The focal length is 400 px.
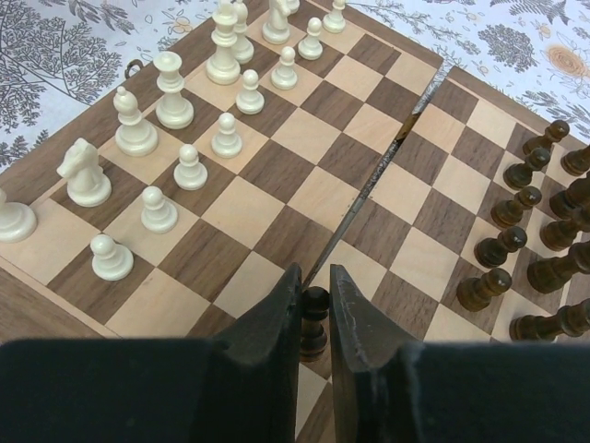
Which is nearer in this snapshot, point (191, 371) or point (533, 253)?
point (191, 371)

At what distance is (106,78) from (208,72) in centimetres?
7.3

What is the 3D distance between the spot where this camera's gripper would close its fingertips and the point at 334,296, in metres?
0.038

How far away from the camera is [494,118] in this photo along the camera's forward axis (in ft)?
0.854

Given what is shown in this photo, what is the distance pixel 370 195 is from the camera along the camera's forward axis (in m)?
0.213

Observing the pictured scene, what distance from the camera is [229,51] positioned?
8.74 inches

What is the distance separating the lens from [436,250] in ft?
0.669

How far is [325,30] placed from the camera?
0.895ft

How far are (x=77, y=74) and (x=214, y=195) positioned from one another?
13.3 centimetres

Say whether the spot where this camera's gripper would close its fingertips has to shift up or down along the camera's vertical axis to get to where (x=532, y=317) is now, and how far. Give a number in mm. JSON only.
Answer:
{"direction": "down", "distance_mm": 26}

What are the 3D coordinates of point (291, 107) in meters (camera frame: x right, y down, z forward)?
(-0.002, -0.067, 0.234)

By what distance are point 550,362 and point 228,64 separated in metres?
0.227

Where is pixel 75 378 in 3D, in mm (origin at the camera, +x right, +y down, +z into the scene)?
(-18, 13, 33)

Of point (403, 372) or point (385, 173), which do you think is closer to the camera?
point (403, 372)

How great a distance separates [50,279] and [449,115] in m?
0.236

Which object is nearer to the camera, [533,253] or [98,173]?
[98,173]

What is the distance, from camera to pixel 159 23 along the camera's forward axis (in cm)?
28.6

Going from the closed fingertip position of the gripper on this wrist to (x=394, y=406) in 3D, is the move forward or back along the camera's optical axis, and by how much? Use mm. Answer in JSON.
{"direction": "back", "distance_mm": 105}

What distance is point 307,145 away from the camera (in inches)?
8.76

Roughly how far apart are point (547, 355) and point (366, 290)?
0.518 feet

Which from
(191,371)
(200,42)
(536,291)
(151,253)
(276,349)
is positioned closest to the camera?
(191,371)

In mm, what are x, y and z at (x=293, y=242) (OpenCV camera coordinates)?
(0, 10, 193)

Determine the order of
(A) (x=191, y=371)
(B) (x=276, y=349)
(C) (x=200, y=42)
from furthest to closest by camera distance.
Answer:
(C) (x=200, y=42)
(B) (x=276, y=349)
(A) (x=191, y=371)

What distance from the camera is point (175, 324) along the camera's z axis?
167 millimetres

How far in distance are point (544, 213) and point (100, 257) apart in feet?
0.776

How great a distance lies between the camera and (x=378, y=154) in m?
0.228

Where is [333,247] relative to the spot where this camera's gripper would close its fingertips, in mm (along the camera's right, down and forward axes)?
(11, -7, 49)
